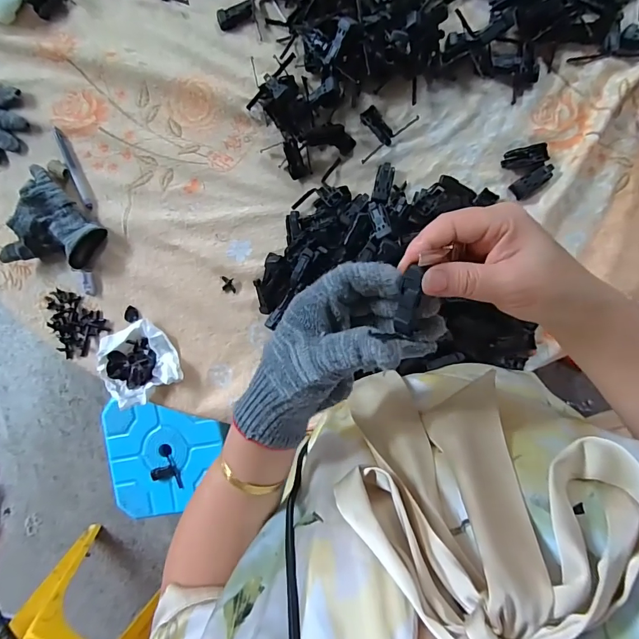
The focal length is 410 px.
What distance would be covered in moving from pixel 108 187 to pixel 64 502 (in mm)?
1449

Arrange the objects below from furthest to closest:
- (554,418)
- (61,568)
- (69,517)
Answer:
(69,517), (61,568), (554,418)

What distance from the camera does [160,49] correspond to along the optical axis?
20.44 inches

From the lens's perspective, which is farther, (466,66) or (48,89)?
(48,89)

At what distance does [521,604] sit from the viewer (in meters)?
0.174

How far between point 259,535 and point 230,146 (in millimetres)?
442

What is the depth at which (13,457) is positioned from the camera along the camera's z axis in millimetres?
1523

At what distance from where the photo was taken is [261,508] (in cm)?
32.5

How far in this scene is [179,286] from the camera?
0.530 meters

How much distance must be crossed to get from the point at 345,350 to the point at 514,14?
47.5 centimetres

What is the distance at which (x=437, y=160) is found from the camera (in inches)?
19.25

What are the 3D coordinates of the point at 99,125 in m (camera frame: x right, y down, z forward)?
(-0.304, -0.269, 0.532)

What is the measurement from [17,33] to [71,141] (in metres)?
0.179

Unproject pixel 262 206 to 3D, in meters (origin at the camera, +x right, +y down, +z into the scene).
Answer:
(-0.075, -0.147, 0.515)

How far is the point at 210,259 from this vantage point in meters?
0.524

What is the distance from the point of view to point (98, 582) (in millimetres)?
1536

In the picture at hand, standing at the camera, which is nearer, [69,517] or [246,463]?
[246,463]

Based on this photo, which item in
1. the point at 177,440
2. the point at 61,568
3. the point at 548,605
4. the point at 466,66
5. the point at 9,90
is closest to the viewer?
the point at 548,605

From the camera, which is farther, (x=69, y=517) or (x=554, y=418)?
(x=69, y=517)

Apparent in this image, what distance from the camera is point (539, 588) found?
18.2 cm

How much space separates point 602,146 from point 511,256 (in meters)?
0.355

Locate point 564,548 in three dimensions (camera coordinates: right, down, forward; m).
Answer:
(0.106, 0.099, 0.190)

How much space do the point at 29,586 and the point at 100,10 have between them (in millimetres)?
1910
